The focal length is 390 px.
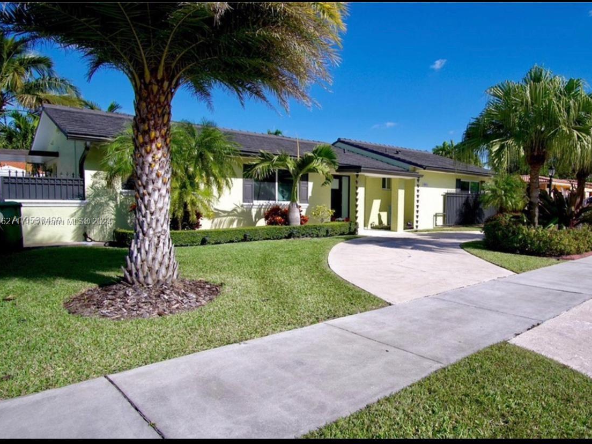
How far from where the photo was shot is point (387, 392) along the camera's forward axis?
11.2ft

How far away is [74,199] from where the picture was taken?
39.2 feet

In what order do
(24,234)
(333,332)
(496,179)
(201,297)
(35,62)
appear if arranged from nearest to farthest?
(333,332), (201,297), (24,234), (496,179), (35,62)

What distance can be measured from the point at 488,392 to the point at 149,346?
11.5ft

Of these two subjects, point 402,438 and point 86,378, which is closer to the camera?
point 402,438

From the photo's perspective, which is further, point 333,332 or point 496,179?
point 496,179

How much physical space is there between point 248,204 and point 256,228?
2084 mm

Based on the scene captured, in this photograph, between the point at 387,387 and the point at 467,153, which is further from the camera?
the point at 467,153

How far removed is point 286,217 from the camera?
595 inches

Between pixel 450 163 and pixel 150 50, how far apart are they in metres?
20.8

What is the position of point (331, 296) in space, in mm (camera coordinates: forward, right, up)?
(6596, 591, -1259)

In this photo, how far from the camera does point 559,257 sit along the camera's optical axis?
10986 millimetres

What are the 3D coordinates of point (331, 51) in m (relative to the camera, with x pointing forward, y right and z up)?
(6.31, 0.57, 2.75)

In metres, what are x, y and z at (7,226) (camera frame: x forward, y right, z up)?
(9.96, -7.26, -0.10)

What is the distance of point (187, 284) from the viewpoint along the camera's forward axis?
6758 mm

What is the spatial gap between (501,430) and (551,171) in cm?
1705

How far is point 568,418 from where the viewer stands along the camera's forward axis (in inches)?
118

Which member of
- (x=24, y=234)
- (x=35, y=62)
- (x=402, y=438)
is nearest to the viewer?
(x=402, y=438)

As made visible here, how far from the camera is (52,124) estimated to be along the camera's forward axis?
14508 mm

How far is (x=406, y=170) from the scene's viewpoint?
751 inches

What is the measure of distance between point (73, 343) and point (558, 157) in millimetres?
12893

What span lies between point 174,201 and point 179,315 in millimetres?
6816

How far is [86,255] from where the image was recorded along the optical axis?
9694 mm
